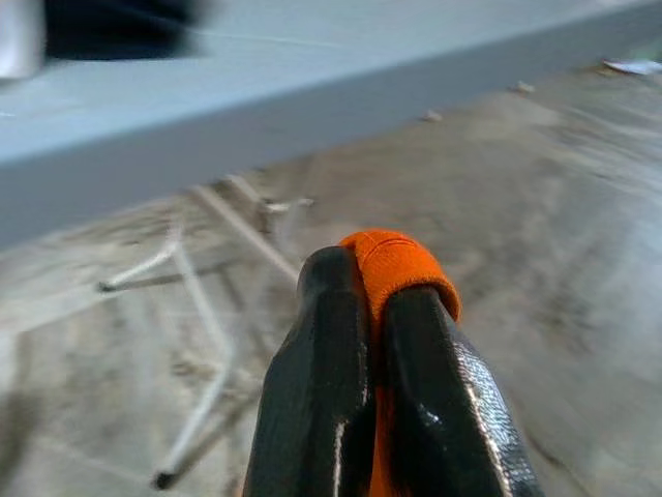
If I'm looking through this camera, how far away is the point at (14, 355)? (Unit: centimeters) 89.8 centimeters
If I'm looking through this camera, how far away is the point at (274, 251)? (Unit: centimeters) 58.2 centimeters
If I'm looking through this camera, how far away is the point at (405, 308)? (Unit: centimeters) 6.9 centimeters
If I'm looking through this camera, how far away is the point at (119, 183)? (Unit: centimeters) 18.2 centimeters
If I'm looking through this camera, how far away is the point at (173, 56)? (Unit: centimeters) 21.5 centimeters
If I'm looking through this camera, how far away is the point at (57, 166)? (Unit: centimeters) 16.5 centimeters
